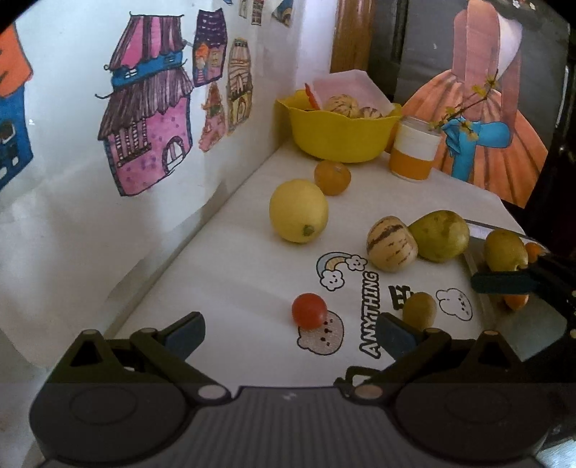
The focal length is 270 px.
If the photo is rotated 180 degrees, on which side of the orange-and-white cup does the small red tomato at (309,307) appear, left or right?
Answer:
Right.
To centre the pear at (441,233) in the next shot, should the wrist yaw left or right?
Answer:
Right.
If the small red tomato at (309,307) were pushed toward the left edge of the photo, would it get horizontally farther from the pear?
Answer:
Yes.
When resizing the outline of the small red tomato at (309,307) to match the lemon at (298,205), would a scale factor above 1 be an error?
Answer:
No.
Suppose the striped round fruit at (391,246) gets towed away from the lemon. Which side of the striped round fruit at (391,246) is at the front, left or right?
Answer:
Right.
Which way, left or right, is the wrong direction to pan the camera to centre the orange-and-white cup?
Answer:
Left.
